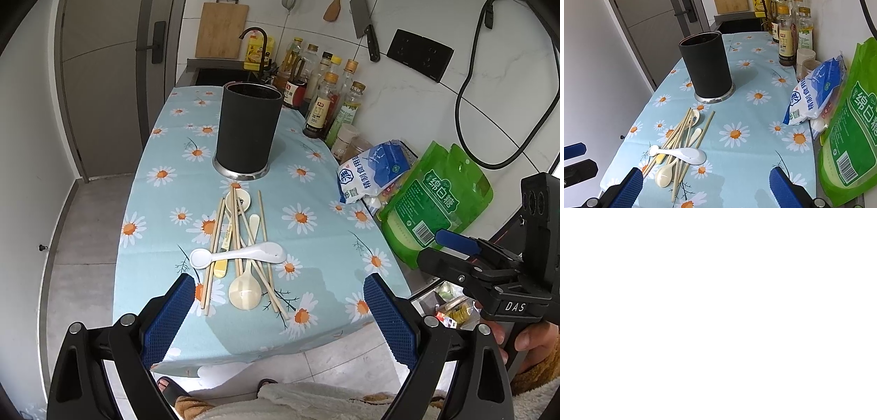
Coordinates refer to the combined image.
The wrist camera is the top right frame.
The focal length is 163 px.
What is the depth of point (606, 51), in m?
1.307
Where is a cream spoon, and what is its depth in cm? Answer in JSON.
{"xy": [664, 176], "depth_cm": 30.2}
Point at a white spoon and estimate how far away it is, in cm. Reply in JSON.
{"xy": [680, 153], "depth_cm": 31.7}
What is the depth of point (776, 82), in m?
0.419
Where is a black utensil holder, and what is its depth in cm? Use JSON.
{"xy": [707, 66], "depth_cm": 36.0}
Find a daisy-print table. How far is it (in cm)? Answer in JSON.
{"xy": [733, 161], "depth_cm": 30.0}
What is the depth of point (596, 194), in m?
1.251
